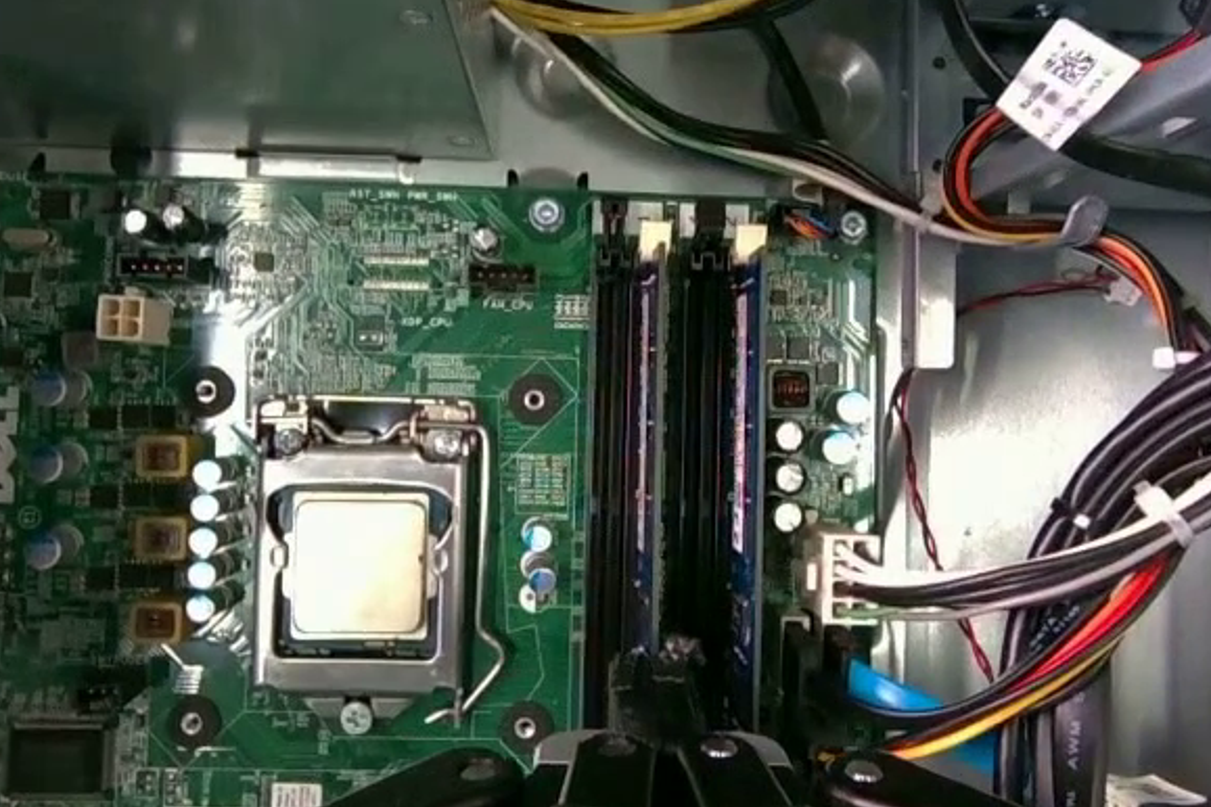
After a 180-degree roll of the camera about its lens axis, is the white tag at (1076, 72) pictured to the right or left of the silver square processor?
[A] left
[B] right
[A] left

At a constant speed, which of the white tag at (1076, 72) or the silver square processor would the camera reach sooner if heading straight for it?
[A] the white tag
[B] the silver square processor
[A] the white tag

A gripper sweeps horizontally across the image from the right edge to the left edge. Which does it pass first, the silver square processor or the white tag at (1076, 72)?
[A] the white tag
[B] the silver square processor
[A] the white tag

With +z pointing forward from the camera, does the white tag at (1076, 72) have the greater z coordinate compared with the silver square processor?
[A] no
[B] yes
[A] no

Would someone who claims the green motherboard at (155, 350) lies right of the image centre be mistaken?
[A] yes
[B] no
[A] yes

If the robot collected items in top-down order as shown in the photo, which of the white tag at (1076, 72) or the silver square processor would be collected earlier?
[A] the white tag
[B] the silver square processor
[A] the white tag

